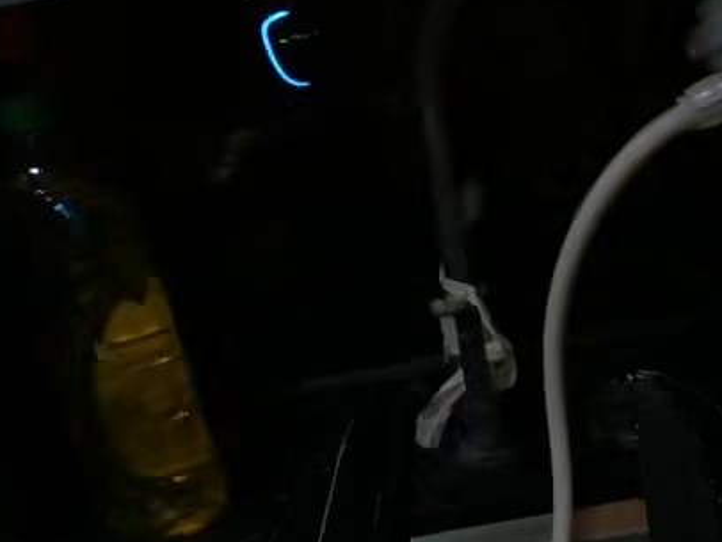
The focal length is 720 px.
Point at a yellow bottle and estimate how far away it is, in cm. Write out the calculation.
Location: (166, 470)
Opposite edges: (147, 281), (169, 535)
Apparent size = √((169 − 147)² + (535 − 281)²) = 255 px
True size ≈ 15.9 cm
Distance = focal length × true size / apparent size = 720 × 15.9 / 255 = 44.9 cm
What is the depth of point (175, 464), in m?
0.439
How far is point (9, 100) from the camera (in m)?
0.398
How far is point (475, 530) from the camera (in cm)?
42.0
